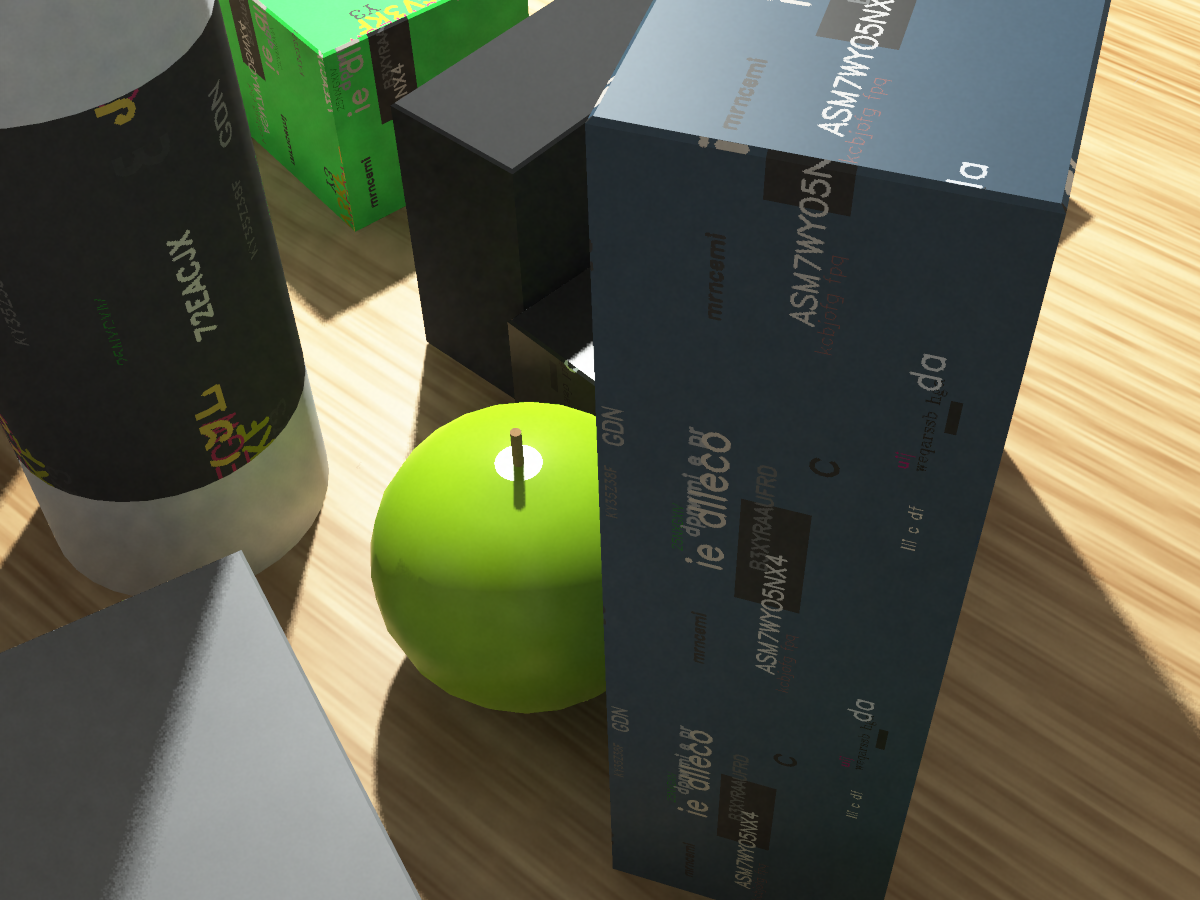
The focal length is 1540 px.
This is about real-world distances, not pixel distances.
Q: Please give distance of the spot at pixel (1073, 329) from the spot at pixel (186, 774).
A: 0.288 m
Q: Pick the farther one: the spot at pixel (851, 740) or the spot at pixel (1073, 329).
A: the spot at pixel (1073, 329)
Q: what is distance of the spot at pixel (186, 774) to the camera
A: 0.305 m
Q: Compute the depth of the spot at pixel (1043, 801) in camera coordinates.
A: 0.357 m
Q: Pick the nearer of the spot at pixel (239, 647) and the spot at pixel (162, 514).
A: the spot at pixel (239, 647)
